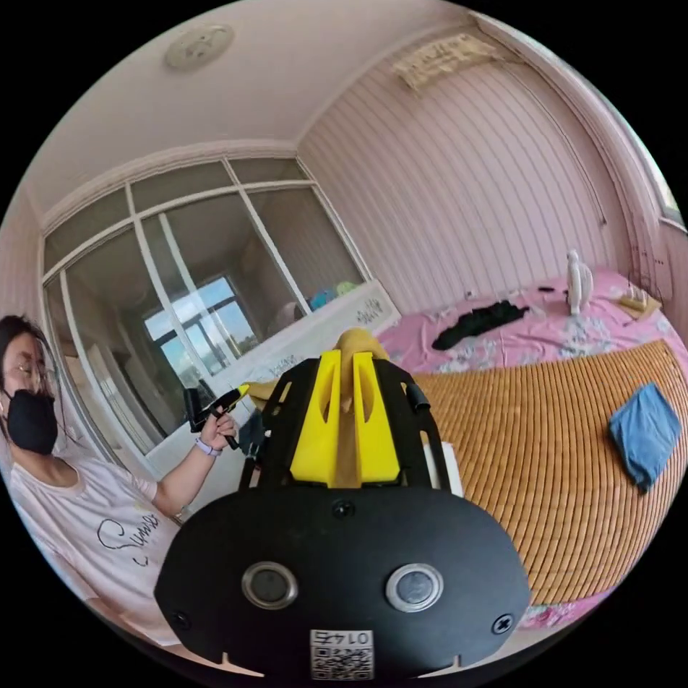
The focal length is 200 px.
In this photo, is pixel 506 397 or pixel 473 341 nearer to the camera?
pixel 506 397

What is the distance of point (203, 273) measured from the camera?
1.306 metres

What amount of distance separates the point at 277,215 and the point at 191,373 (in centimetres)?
168.9

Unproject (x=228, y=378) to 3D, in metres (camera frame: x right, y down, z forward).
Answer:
(-0.794, 0.230, 1.237)

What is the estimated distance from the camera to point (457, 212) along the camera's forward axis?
1.420 meters

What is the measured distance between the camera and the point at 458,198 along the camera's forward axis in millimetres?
1344

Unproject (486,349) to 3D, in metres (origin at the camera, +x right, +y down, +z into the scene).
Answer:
(0.824, 0.026, 0.995)

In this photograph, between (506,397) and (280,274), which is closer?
(506,397)

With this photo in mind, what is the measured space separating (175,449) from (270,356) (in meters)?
1.002

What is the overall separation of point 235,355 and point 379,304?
1.540 m

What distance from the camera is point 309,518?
0.040 m

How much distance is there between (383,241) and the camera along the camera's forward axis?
202.2cm

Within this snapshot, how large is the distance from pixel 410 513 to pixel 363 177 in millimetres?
2513

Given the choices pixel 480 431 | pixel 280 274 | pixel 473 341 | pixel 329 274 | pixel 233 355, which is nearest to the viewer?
pixel 480 431

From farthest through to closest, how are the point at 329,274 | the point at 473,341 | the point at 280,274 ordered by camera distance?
the point at 329,274 → the point at 280,274 → the point at 473,341

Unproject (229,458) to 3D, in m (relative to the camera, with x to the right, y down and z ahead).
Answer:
(-0.866, 0.855, 1.231)

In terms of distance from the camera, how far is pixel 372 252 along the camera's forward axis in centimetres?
216.5

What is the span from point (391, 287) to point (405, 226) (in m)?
0.713

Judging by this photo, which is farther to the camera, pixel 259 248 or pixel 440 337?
pixel 259 248

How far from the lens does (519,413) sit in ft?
1.801

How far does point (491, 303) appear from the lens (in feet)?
4.778

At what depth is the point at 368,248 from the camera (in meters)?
2.170

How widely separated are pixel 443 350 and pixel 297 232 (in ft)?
5.856
